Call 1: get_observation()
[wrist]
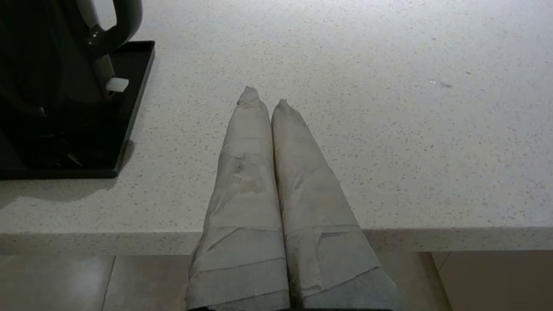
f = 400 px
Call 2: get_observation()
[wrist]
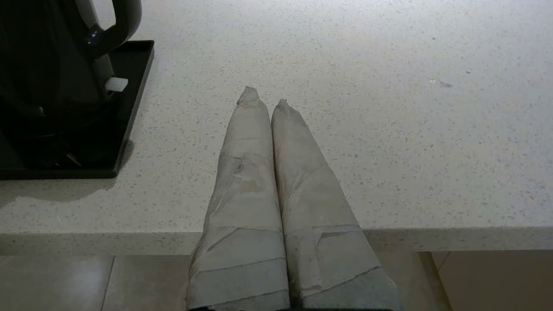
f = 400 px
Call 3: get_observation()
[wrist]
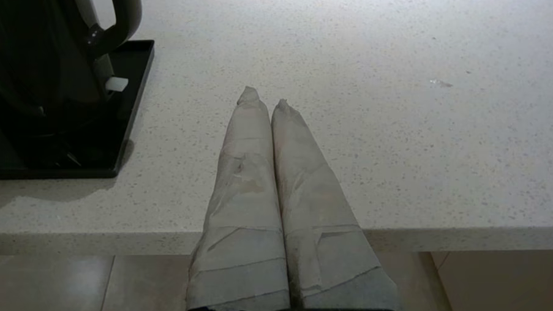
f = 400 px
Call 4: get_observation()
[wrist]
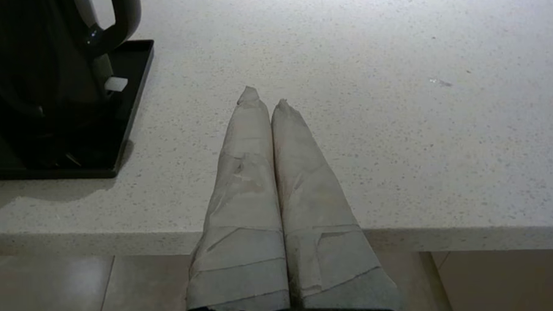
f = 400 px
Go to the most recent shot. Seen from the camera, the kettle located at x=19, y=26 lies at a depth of 12.2 in.
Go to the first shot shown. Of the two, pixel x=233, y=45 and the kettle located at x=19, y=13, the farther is pixel x=233, y=45.
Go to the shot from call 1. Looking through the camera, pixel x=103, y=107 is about 16.0 in away.
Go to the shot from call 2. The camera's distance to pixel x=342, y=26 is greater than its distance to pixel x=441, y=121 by 5.5 in.
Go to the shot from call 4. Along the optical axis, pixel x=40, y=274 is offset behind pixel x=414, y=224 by 30.7 in.
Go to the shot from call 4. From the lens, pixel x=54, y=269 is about 45.3 in away.
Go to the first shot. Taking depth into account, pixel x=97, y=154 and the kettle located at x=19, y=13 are 5.7 in apart.
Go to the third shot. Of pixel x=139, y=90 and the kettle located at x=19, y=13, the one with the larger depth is pixel x=139, y=90.
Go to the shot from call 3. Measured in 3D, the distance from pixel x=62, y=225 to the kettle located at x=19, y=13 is 7.3 in.
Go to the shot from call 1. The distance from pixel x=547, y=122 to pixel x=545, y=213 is 5.2 in.
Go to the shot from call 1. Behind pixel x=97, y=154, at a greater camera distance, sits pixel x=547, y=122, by 2.6 in.
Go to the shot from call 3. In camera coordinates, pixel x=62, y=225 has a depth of 13.1 in.
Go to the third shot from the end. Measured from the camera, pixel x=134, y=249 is 13.4 in away.
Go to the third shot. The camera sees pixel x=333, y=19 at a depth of 23.4 in.
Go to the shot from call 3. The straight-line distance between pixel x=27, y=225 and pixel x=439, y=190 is 14.7 in.
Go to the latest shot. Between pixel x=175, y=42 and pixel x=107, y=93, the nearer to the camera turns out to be pixel x=107, y=93.
